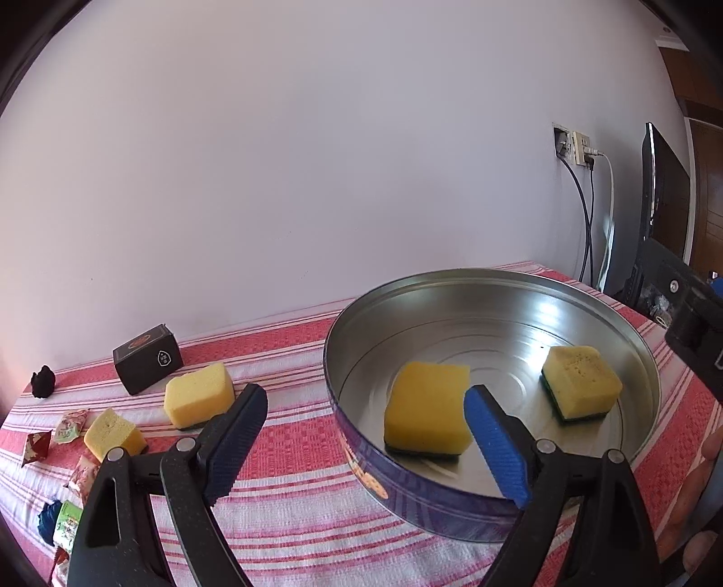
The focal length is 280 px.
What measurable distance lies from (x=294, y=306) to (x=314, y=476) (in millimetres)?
271

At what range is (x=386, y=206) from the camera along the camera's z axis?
14.81 inches

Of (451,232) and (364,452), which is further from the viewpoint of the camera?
(451,232)

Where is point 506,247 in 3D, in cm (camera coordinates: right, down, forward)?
(27.2, -12.1, 47.3)

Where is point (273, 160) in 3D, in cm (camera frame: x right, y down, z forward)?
(-11.5, -19.1, 30.4)

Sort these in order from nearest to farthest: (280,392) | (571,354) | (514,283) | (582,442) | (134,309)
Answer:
(582,442) → (571,354) → (280,392) → (514,283) → (134,309)

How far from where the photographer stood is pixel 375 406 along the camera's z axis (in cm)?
21.7

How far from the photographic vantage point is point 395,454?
0.548ft

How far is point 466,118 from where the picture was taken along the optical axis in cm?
34.8

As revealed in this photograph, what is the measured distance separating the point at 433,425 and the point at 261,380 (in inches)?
7.03

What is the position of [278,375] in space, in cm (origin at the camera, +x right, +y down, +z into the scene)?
(-8.6, 6.5, 26.4)

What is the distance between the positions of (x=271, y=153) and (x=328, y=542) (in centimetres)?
39.2

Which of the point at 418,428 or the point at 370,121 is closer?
the point at 418,428

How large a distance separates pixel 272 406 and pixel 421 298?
0.18 meters

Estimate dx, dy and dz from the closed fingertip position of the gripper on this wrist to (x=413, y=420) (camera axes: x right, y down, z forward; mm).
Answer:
(30, 31, 27)

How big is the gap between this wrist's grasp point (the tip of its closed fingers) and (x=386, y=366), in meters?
0.13

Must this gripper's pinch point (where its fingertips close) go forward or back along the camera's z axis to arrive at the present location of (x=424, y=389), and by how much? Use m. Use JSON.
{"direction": "forward", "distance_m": 0.049}

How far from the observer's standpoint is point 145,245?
0.29m

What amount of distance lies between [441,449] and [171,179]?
41.0 cm

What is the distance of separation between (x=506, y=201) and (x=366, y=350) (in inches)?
15.41

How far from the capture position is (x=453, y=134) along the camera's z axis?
35.5 centimetres

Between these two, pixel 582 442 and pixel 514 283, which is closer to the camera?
pixel 582 442

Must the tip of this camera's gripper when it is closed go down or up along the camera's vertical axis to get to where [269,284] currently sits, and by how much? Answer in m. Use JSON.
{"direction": "up", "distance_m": 0.071}

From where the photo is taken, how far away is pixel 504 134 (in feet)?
1.23

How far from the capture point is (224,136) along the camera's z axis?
0.27 metres

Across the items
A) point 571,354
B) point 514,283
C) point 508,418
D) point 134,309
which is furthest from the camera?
point 134,309

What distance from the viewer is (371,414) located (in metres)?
0.21
